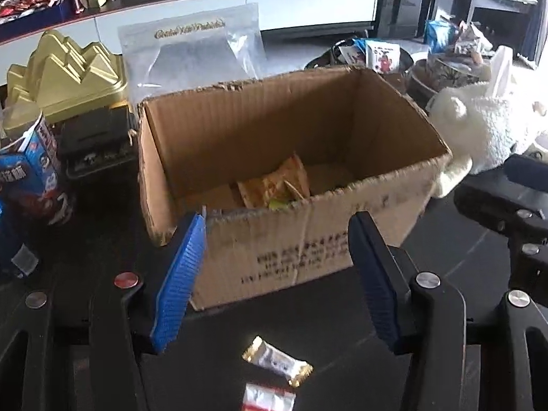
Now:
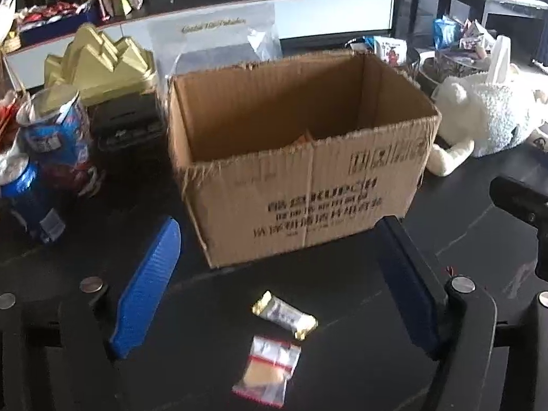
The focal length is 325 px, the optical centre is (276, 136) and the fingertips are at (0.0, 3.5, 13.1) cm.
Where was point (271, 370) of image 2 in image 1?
out of view
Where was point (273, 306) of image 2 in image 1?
[264, 352]
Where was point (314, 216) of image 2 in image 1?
[307, 260]
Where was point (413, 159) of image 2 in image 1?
[417, 197]
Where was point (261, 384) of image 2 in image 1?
out of view
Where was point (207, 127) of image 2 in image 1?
[184, 155]
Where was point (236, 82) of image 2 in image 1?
[216, 104]
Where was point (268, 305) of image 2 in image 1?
[259, 351]
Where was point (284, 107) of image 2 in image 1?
[270, 130]
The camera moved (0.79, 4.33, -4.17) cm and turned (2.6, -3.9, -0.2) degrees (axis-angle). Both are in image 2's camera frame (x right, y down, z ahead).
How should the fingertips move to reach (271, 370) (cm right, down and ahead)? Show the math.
Match in image 1: out of view, so can't triangulate
Depth by eye ≈ 22.3 cm
Right of the camera ≈ -0.4 cm
Down from the camera ≈ 19.8 cm
From the fingertips = (right, down, depth) - fingertips = (-0.4, 19.8, 22.3) - (0.0, 3.5, 13.1) = (-0.4, 16.3, 9.2) cm
Between the fingers? no
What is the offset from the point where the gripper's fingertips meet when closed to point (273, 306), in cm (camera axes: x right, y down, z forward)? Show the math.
Match in image 1: (264, 352)
Lens distortion: too large to triangulate
Depth by eye ≈ 27.5 cm
Right of the camera ≈ -0.3 cm
Down from the camera ≈ 16.0 cm
From the fingertips = (right, down, depth) - fingertips = (-0.3, 16.0, 27.5) - (0.0, 3.5, 13.1) = (-0.3, 12.5, 14.4) cm
Between the fingers? no
